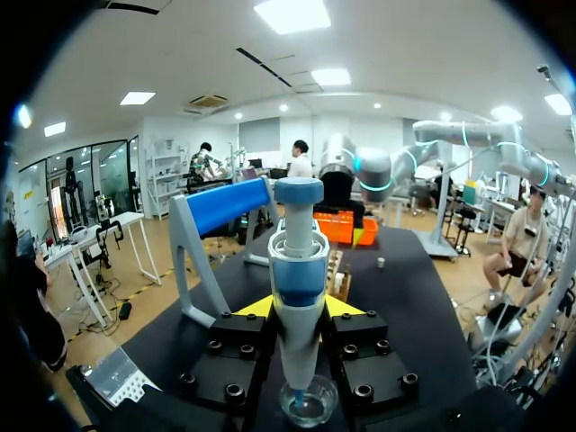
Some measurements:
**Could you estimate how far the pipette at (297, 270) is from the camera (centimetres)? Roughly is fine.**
8 cm.

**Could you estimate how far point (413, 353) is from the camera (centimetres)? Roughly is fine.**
25 cm.

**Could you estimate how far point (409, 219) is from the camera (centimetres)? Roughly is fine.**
356 cm.

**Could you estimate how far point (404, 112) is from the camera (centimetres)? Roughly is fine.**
378 cm.

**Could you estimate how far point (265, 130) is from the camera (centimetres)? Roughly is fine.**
569 cm.

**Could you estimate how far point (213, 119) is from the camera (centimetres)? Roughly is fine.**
461 cm.

